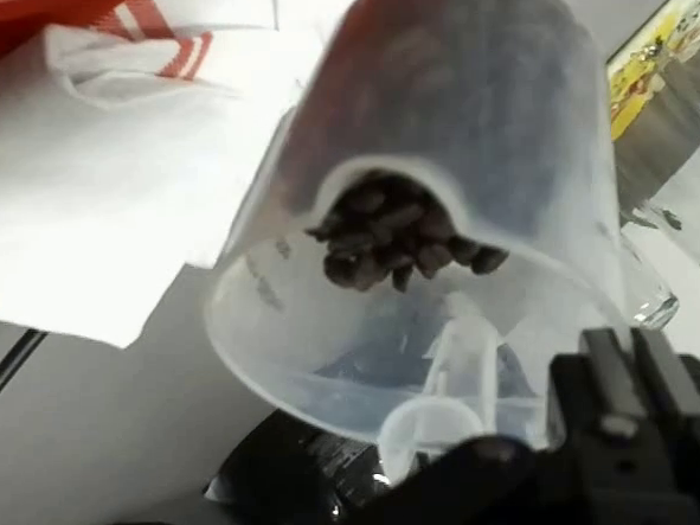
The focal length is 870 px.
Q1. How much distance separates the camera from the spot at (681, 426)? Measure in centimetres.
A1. 12.5cm

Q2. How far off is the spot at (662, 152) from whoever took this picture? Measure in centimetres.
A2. 106.6cm

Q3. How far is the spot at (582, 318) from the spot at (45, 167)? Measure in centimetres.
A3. 23.5cm

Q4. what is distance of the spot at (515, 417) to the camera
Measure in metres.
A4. 0.194m

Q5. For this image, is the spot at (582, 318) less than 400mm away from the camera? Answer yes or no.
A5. Yes

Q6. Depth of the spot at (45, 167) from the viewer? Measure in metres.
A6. 0.348m

